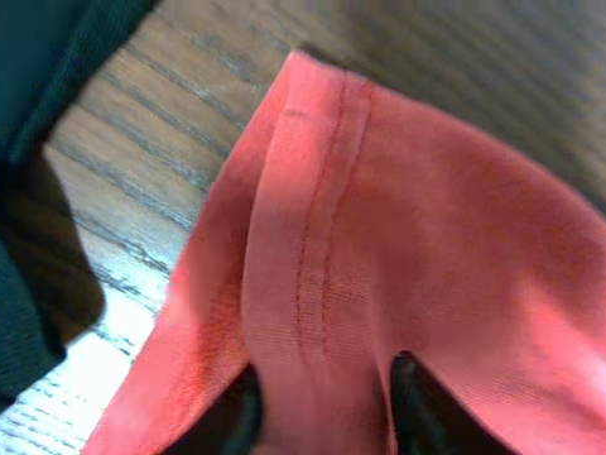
depth from camera for the spot at 556,120 Answer: 111 millimeters
Find the distance between the spot at 448,298 and the camera. Answer: 109 millimeters
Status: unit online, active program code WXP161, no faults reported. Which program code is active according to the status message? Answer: The active program code is WXP161.
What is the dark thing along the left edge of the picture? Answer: It is a dark green item that looks like cloth.
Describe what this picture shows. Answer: A close-up of coral-red fabric with a double line of stitching lies on a wood-grained surface, with dark gripper tips at the bottom and dark green material at the left.
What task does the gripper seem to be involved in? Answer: It seems to be handling or folding a piece of fabric.
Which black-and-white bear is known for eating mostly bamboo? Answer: The giant panda
